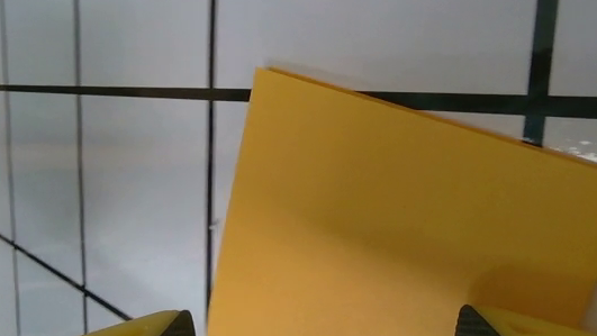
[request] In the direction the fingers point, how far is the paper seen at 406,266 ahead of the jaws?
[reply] 16 mm
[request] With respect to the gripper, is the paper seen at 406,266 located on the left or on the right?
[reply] right
